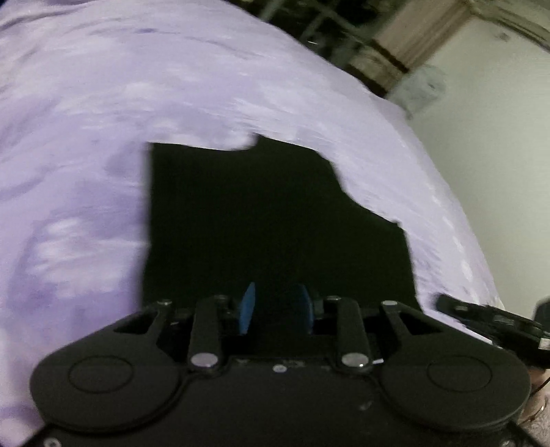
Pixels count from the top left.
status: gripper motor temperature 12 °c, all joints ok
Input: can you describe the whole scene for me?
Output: a dark, folded-looking piece of cloth lies on a pale purple and white patterned cover, with a black gripper in front of it at the bottom of the view. part of another black device and what looks like a hand show at the right edge. the background past the cover is blurry, with a pale floor and some darker shapes.
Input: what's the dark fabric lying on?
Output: it's lying on a light purple, patterned cloth that looks like a bedspread.
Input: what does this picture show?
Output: a black gripper with blue-tipped fingers is over a piece of dark cloth on a pale purple bed-like surface.
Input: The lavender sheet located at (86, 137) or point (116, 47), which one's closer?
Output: The lavender sheet located at (86, 137).
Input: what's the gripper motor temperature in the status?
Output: 12 °c
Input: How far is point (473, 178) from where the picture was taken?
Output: Around 149.7 centimetres.
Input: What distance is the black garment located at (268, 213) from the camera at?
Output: Around 33.4 centimetres.
